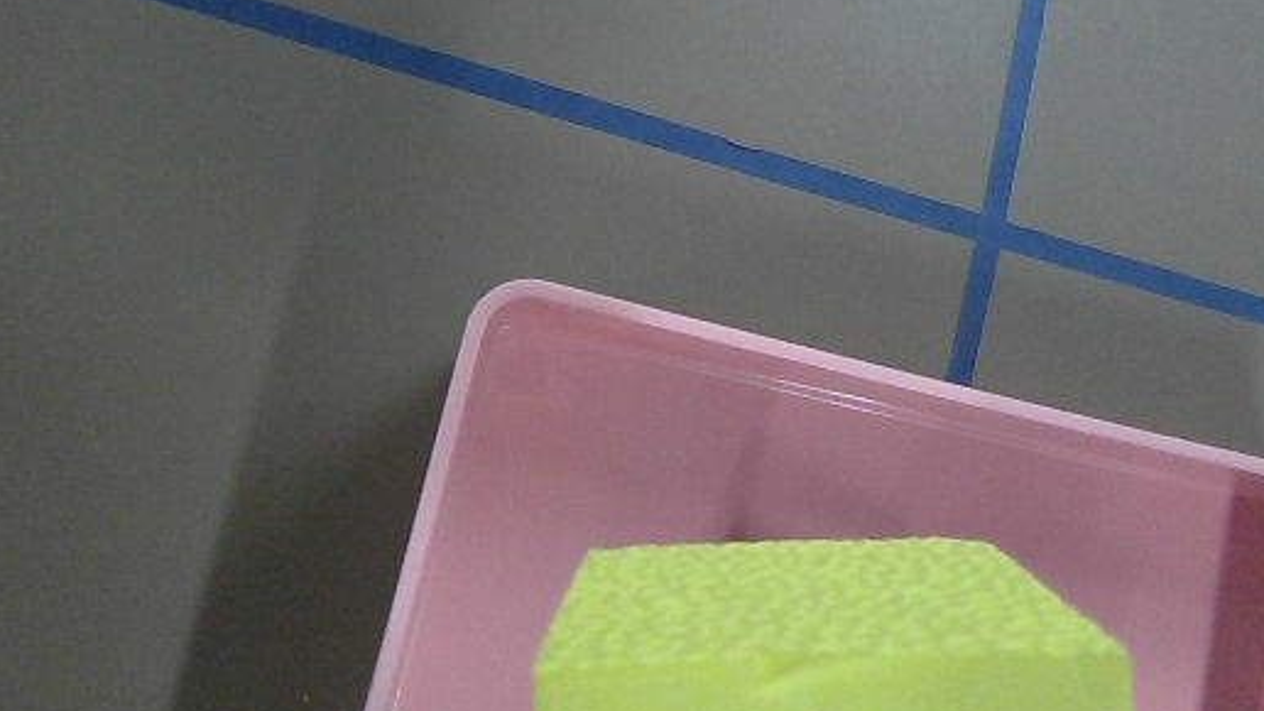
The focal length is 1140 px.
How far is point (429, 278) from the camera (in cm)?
36.3
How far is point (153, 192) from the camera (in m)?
0.347
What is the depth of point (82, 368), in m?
0.338
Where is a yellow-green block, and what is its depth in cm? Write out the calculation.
Position in the image: (787, 660)
Opposite edges: (537, 661), (1128, 661)
Span in pixels = 1128 − 537 = 591 px
Actual span ≈ 5.8 cm
Depth = focal length × actual span / span in pixels = 1140 × 5.8 / 591 = 11.2 cm
